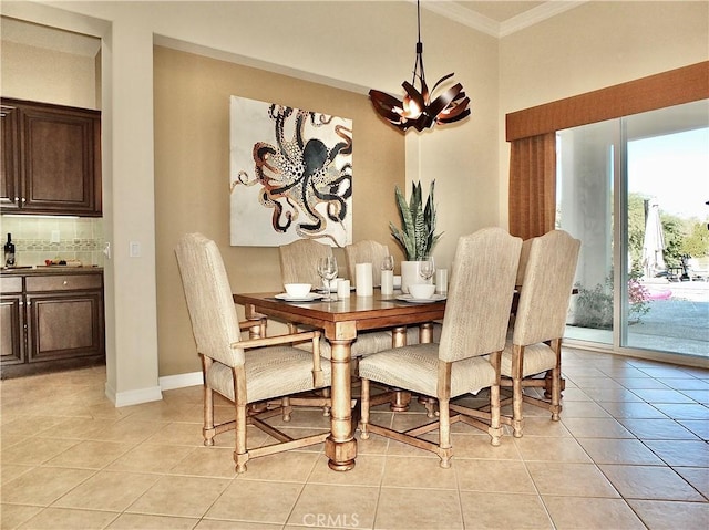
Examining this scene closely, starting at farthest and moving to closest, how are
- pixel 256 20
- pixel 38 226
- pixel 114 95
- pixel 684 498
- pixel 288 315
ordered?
pixel 38 226, pixel 256 20, pixel 114 95, pixel 288 315, pixel 684 498

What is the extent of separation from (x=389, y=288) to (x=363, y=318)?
707 mm

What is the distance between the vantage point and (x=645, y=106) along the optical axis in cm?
427

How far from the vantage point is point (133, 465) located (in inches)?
89.4

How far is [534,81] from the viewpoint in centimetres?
517

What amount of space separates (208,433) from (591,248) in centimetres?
406

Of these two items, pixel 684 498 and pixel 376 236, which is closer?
pixel 684 498

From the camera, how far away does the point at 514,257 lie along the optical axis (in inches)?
91.7

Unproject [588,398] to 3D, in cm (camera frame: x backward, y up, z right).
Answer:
(-325, -87, 152)

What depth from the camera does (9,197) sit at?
166 inches

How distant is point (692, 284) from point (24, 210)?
5783 millimetres

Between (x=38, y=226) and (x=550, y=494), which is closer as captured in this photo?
(x=550, y=494)

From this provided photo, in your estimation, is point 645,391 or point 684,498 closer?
point 684,498

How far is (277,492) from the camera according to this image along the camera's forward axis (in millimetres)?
1982

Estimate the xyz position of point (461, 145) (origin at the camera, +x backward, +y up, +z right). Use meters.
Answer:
(-5.20, 1.25, 1.11)

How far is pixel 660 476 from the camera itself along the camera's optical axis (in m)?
2.11

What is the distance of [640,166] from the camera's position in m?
4.60

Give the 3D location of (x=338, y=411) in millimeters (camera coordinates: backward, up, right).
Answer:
(-2234, -654, -72)

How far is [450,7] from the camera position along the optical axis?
194 inches

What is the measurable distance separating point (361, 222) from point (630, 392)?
2.55 m

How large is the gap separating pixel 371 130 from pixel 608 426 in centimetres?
320

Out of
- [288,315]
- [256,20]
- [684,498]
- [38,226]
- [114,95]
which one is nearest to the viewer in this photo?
[684,498]

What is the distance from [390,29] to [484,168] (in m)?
1.77
